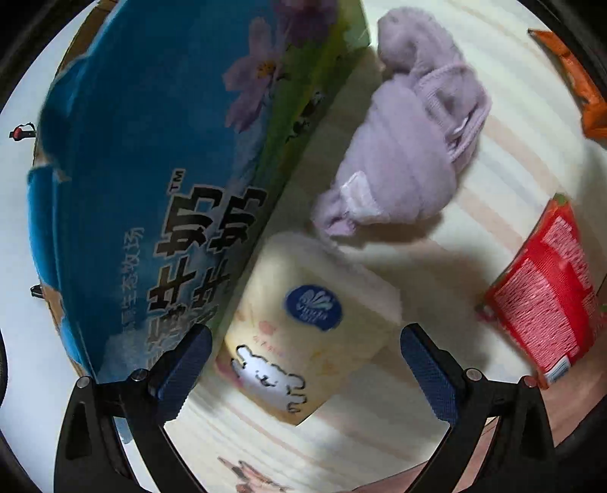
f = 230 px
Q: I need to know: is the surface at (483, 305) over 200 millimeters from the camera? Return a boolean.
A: false
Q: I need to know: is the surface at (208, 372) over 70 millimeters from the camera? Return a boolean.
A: true
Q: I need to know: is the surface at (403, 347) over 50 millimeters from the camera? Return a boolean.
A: true
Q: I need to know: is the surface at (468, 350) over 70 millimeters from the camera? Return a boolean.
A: true
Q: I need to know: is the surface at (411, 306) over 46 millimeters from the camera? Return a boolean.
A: true
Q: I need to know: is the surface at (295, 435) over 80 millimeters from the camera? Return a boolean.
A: true
